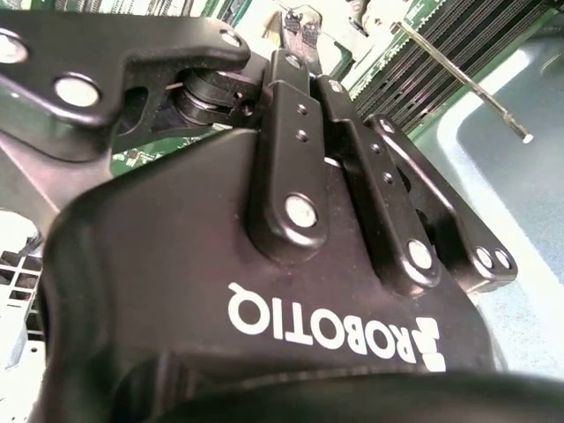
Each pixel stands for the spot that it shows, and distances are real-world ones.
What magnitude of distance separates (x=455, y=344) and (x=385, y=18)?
0.121 m

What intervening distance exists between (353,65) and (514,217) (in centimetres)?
9.2

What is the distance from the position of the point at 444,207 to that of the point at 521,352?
0.061 m

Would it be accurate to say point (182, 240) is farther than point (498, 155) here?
No

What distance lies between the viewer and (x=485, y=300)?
5.42 inches

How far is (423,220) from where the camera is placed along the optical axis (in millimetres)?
120

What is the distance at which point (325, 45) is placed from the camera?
13.9 centimetres

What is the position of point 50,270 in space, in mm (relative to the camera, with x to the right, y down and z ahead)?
(-40, 11, 60)

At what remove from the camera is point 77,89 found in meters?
0.071

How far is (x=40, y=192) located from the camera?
6.8 cm

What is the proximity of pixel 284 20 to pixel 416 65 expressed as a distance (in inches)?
2.50

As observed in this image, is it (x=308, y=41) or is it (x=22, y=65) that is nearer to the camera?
(x=22, y=65)

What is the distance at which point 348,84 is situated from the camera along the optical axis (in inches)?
6.25

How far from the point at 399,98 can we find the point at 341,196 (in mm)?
96

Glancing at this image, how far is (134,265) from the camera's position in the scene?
5.8 centimetres

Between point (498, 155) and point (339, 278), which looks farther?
point (498, 155)

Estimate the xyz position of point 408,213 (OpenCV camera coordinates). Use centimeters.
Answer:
(3.4, 0.1, 9.2)

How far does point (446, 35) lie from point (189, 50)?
0.111m

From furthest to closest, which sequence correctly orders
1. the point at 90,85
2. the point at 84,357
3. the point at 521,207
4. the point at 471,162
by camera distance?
the point at 471,162 > the point at 521,207 > the point at 90,85 > the point at 84,357

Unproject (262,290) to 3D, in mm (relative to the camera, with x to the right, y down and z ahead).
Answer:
(-3, 15, 66)

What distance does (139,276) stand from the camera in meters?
0.057

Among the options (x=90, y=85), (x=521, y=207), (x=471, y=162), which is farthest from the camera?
(x=471, y=162)

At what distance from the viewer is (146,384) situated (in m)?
0.049
